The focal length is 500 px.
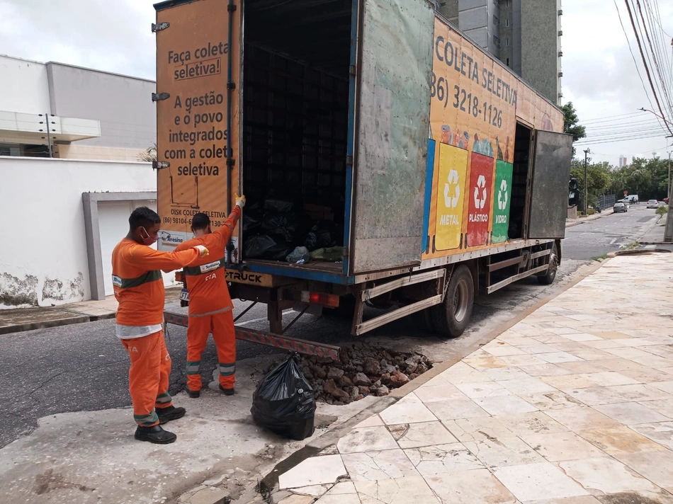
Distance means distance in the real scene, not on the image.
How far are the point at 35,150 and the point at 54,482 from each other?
14225 millimetres

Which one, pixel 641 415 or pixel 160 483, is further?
pixel 641 415

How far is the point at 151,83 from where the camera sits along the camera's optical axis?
62.2ft

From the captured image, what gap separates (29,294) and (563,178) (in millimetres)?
9703

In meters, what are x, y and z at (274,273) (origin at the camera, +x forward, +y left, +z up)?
(4.41, 0.55, -0.19)

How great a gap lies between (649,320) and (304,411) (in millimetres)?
6040

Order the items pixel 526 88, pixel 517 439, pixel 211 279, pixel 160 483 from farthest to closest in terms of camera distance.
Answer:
pixel 526 88 → pixel 211 279 → pixel 517 439 → pixel 160 483

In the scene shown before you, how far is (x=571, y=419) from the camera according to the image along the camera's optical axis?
3.80 m

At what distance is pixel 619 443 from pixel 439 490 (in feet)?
4.81

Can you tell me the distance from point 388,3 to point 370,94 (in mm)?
800

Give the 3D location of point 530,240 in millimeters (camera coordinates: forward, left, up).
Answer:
(8570, -3340, 201)

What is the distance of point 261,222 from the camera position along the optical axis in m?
5.27

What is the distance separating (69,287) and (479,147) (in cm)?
776

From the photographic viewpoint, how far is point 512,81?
6988 millimetres

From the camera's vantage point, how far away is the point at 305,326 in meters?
6.68

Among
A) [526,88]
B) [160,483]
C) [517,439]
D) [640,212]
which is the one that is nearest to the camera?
[160,483]

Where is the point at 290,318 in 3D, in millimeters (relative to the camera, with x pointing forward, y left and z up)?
(7262, 667, -967)

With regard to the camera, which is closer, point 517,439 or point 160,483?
point 160,483

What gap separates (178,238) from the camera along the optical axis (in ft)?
16.0

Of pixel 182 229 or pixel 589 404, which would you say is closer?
pixel 589 404

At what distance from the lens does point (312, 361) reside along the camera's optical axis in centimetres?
493

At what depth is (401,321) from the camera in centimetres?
707

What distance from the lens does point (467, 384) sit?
4.57 metres
